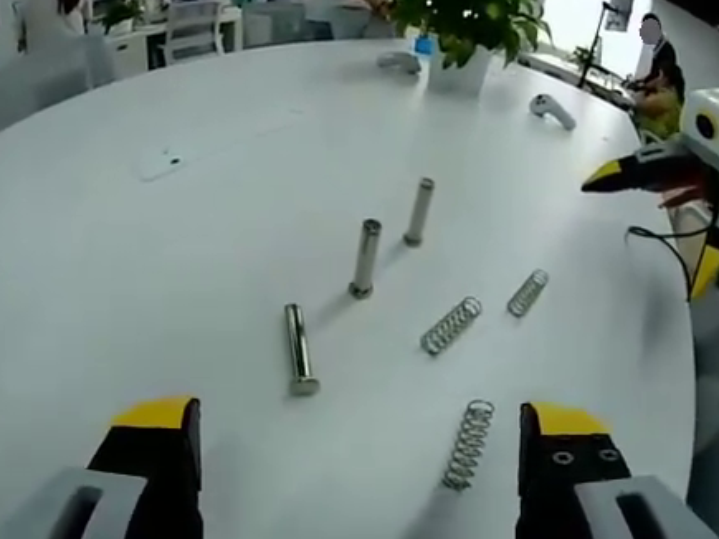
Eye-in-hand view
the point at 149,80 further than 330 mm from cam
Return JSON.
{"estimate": true}
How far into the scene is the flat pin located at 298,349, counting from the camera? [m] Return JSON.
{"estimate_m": 0.197}
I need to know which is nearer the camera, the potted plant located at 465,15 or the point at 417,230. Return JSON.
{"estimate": "point at 417,230"}
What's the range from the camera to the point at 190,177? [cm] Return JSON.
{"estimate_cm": 33.4}
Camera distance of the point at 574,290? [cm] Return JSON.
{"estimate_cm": 27.1}
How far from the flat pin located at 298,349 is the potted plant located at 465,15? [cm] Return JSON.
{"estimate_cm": 73.0}
